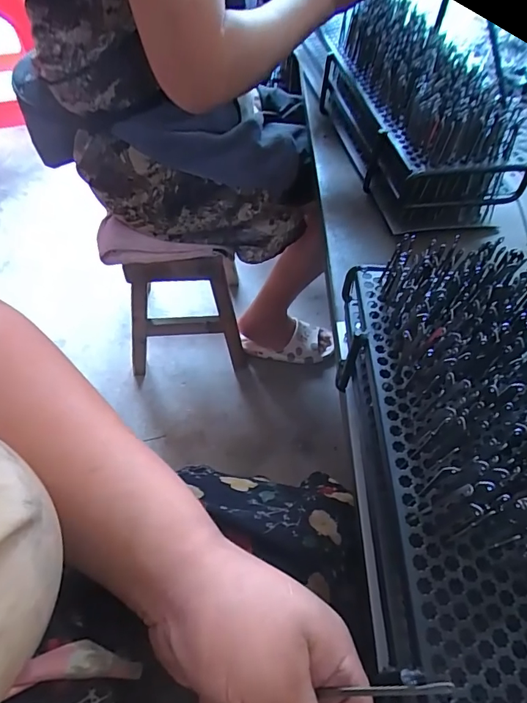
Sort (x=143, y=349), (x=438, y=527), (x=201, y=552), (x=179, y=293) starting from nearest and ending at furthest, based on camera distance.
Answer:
(x=201, y=552) → (x=438, y=527) → (x=143, y=349) → (x=179, y=293)

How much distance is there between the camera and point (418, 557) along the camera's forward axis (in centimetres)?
24.2

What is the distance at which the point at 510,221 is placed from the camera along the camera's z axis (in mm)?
578

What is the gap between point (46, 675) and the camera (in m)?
0.189

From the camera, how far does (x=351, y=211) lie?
578 millimetres

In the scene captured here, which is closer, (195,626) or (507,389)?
(195,626)

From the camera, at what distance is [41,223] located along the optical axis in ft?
4.589

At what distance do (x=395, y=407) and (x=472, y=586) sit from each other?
0.118 m

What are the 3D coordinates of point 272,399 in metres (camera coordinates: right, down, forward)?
(0.022, 0.110, 1.011)

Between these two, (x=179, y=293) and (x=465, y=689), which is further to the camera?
(x=179, y=293)

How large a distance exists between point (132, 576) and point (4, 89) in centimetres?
180.3

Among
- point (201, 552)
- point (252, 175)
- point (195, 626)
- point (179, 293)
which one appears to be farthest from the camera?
point (179, 293)

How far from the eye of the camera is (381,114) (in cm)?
58.1

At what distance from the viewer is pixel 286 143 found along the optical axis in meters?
0.773

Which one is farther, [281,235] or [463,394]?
[281,235]

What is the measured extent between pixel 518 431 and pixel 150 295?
40.65 inches

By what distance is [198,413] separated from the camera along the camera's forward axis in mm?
994

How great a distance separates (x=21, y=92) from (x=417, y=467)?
74.6cm

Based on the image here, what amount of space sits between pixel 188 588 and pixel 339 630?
7.3 centimetres

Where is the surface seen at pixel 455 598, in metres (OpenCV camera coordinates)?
(0.103, 0.132, 0.229)

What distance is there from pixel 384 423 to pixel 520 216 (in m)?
0.441

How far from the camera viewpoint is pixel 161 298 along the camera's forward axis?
116.1 cm

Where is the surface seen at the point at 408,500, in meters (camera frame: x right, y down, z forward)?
(0.088, 0.090, 0.263)
